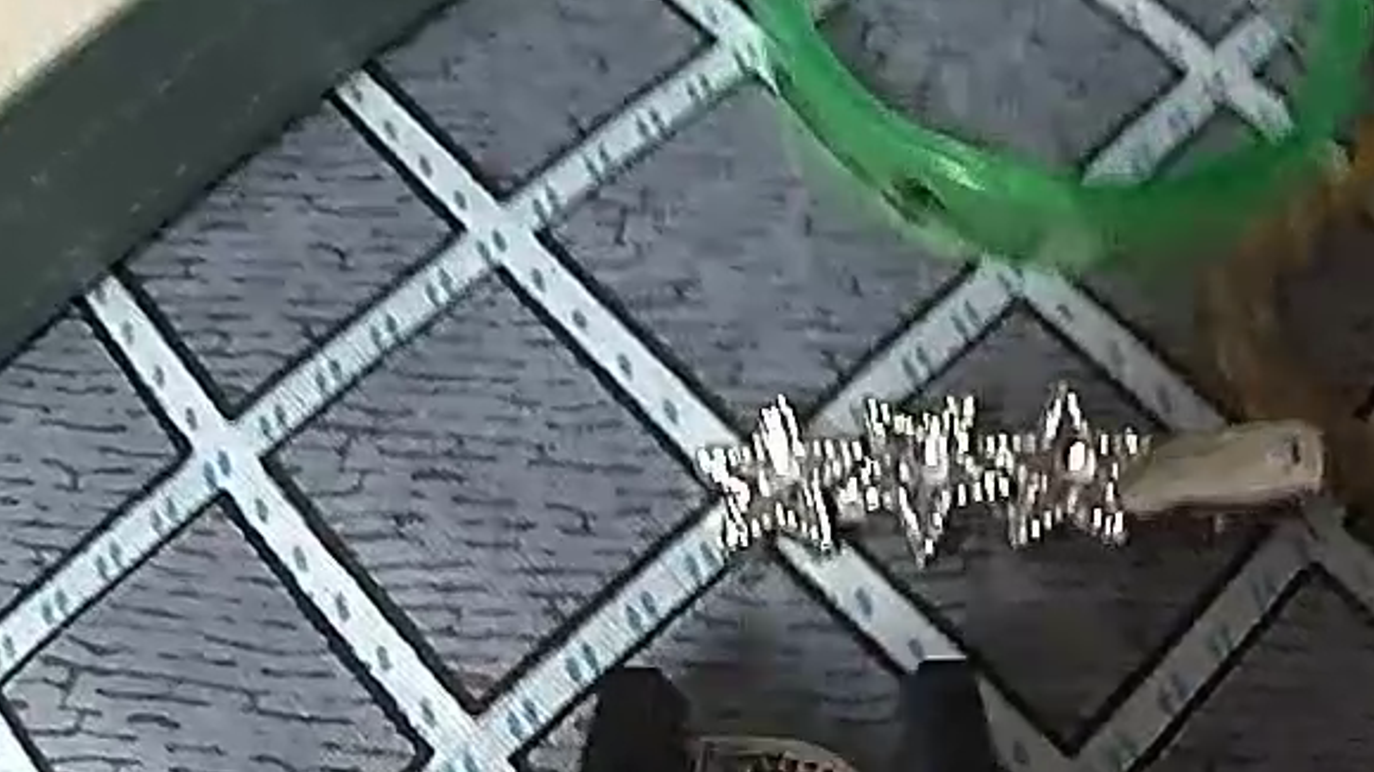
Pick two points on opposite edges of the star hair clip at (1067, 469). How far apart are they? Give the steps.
Physical size ~ 6.2 cm
Opposite edges: (714, 488), (1325, 456)
Size in the image = sqrt((1325 - 714)**2 + (488 - 456)**2) = 612 px
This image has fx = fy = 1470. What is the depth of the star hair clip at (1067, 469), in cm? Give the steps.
Depth = focal length * physical size / size in the image = 1470 * 6.2 / 612 = 14.9 cm
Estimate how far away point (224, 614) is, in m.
0.14
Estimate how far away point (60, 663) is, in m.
0.14
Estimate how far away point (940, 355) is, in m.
0.15
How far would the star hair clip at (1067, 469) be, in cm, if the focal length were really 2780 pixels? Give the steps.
Depth = focal length * physical size / size in the image = 2780 * 6.2 / 612 = 28.2 cm
